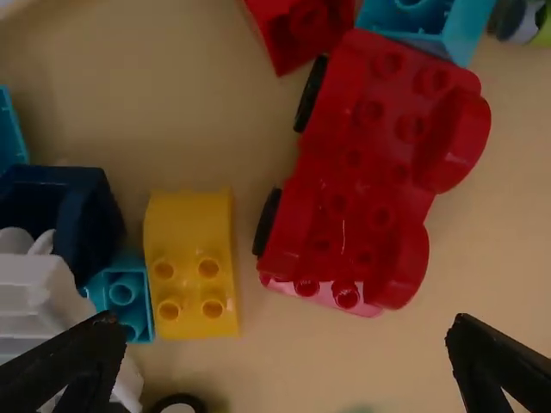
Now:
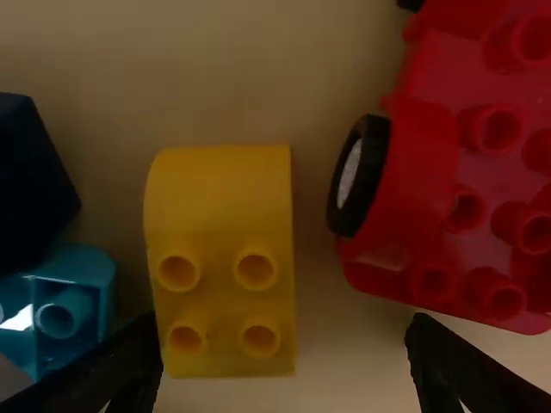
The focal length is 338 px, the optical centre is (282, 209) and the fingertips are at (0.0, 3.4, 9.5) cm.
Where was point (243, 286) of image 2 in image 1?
[202, 278]
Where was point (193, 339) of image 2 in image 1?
[174, 311]
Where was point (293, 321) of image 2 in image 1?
[233, 300]
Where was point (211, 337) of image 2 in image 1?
[184, 309]
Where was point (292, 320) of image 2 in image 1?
[233, 299]
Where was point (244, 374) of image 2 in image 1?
[206, 333]
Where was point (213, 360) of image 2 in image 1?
[187, 325]
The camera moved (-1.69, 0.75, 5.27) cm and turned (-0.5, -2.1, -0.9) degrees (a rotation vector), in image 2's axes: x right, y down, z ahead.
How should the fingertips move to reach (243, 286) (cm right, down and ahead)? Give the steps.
Same point in image 1: (202, 278)
Lens distortion: small
Without the rotation = (202, 278) rotated by (0.5, 2.1, 0.9) degrees = (214, 273)
Disparity in x = 214 - 243 = -29 px
Pixels from centre = 214 - 282 = -68 px
Depth = (focal length × move right - pixels from centre × move ahead) / disparity = (338 × (-1.69) - (-68) × 5.27) / (-29) = (-571.22 - (-358.36)) / (-29) = -212.86 / (-29) = 7.3 cm
Right of the camera = (x - centre x) × depth / focal length = (243 - 282) × 7.3 / 338 = -0.8 cm
Down from the camera = (y - centre y) × depth / focal length = (286 - 209) × 7.3 / 338 = 1.7 cm
Offset = (right, down, depth) - fingertips = (-0.8, 1.7, 7.3) - (0.0, 3.4, 9.5) = (-0.8, -1.7, -2.2) cm
Is that point where the fingertips would close? no
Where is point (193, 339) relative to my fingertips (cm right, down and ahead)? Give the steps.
Same point in image 1: (174, 311)
Lens distortion: small
Without the rotation = (174, 311) rotated by (0.5, 2.1, 0.9) degrees = (186, 305)
Disparity in y = 305 - 339 = -34 px
Pixels from centre = 305 - 209 = 96 px
Depth = (focal length × move down - pixels from centre × move ahead) / disparity = (338 × 0.75 - 96 × 5.27) / (-34) = (253.5 - 505.92) / (-34) = -252.42 / (-34) = 7.4 cm
Right of the camera = (x - centre x) × depth / focal length = (193 - 282) × 7.4 / 338 = -1.9 cm
Down from the camera = (y - centre y) × depth / focal length = (339 - 209) × 7.4 / 338 = 2.8 cm
Offset = (right, down, depth) - fingertips = (-1.9, 2.8, 7.4) - (0.0, 3.4, 9.5) = (-1.9, -0.6, -2.1) cm
Is that point where the fingertips would close? maybe
